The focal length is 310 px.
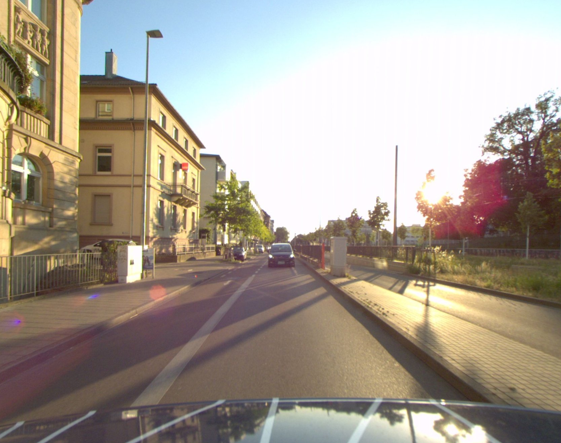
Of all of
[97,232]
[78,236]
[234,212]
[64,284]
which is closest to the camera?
[64,284]

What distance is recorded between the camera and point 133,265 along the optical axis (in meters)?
11.1

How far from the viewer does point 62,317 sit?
6.37 meters

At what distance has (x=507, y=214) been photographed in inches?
1902

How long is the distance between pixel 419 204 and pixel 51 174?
19.4m

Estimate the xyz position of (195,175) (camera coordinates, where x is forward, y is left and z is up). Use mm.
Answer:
(33038, 9131, 4748)

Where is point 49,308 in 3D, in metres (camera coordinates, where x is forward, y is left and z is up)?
(7.01, 5.48, -2.08)

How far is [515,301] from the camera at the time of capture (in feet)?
29.1

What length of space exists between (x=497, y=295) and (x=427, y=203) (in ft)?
33.9

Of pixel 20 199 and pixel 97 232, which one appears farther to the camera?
pixel 97 232

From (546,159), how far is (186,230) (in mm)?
26354

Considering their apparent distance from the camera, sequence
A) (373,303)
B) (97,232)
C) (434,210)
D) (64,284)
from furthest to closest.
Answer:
(97,232) > (434,210) > (64,284) > (373,303)

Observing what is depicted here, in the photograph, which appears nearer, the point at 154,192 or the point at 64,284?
the point at 64,284

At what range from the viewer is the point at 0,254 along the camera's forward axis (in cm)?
796

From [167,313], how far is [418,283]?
11.1 meters

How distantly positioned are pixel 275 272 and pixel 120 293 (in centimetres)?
906

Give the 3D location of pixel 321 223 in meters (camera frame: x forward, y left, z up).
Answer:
(69.62, -9.28, -0.73)

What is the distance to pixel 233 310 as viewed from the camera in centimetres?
756

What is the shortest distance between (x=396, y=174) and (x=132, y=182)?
20.7 m

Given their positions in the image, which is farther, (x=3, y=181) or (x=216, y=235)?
(x=216, y=235)

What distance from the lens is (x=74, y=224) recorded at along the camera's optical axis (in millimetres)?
14067

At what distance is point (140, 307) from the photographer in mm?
7548

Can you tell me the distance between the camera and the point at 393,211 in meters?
25.8
